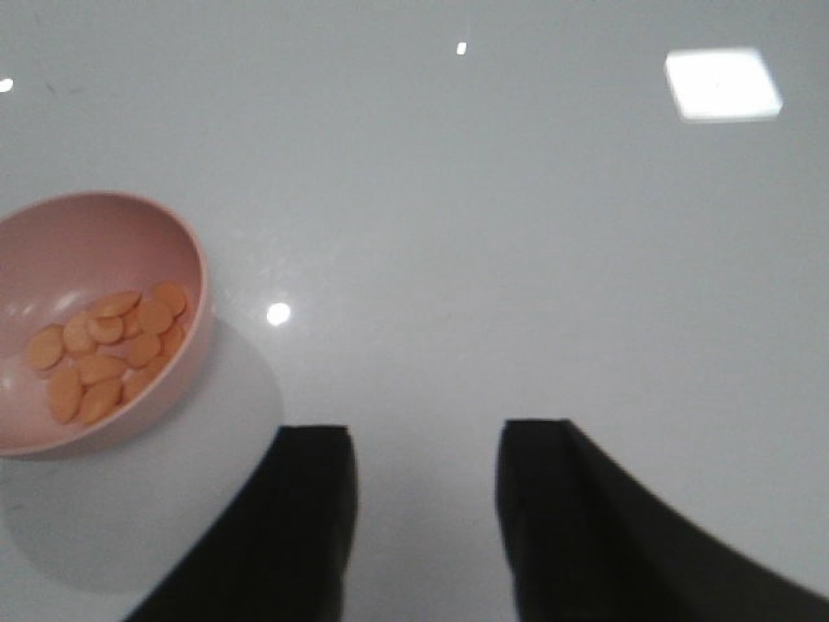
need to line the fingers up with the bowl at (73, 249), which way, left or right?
Left
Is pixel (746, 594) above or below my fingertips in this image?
Below
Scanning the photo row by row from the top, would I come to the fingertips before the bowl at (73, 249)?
No
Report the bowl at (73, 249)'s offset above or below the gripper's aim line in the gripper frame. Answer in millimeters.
Down 23 millimeters
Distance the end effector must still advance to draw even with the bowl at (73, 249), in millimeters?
219 millimeters
